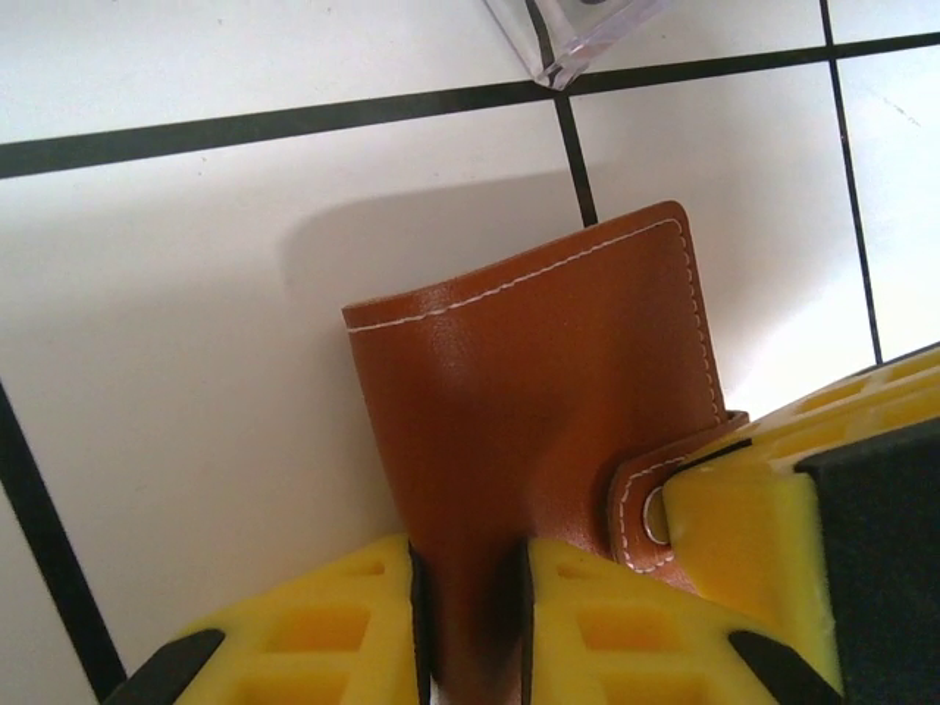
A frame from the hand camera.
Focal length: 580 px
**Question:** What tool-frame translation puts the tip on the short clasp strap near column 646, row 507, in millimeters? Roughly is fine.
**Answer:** right by 30 mm; up by 4 mm; forward by 10 mm

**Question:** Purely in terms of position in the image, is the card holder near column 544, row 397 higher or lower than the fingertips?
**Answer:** higher

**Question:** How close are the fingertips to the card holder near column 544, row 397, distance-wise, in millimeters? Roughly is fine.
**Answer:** 30 mm

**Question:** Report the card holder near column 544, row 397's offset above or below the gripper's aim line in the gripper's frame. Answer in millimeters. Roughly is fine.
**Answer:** up by 26 mm

